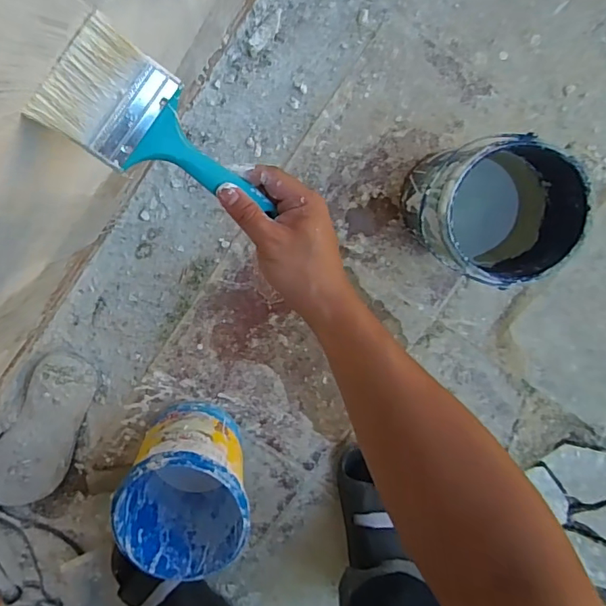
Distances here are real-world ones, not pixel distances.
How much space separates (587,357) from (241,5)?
0.68 meters

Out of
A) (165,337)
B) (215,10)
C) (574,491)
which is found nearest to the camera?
(215,10)

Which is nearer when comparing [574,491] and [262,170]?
[262,170]

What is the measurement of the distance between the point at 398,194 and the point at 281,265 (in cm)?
39.9

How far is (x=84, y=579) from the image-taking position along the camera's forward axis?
2.640 ft

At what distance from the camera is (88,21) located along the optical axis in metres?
0.27

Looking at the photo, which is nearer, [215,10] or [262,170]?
[262,170]

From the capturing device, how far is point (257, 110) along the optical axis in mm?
641

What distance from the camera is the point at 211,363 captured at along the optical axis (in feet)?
2.40

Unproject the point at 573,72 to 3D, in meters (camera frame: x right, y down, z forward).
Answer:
(0.355, -0.315, 0.675)

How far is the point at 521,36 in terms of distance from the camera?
0.65m

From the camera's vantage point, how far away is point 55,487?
29.61 inches

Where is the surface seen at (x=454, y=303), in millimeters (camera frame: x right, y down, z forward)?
(211, -7, 748)

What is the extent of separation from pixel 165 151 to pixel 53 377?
1.636 feet

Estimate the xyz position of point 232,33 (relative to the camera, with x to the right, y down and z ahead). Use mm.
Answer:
(-92, -346, 579)

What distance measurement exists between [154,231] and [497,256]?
1.516 ft

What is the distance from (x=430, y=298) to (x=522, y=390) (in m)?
0.20

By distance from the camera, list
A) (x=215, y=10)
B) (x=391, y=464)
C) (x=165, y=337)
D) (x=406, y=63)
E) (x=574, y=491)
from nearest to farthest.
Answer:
(x=391, y=464) → (x=215, y=10) → (x=406, y=63) → (x=165, y=337) → (x=574, y=491)

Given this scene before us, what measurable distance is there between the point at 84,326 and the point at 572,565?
62.1 cm

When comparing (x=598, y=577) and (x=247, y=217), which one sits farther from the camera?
(x=598, y=577)

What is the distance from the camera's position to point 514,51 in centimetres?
65.8

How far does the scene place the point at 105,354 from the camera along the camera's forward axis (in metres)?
0.72

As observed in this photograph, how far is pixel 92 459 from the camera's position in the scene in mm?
754
